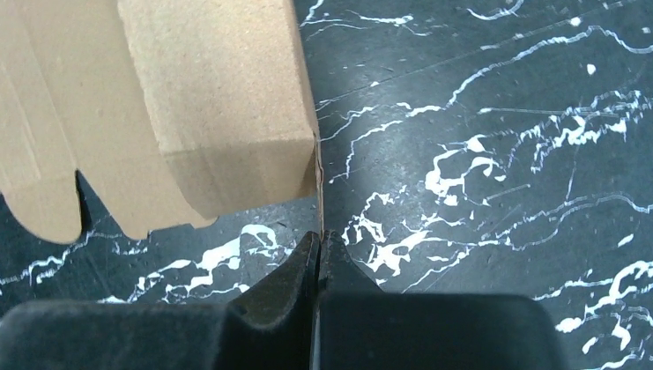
- How far back from the lens is the point at [456, 36]? I need it in cm. Number only.
= 20.4
- Looking at this photo, what's the depth of the point at [419, 260]? I need it in cm. Number only.
= 22.4
- Is the point at [386, 329] more in the foreground than the point at [405, 71]? (yes/no)
= Yes
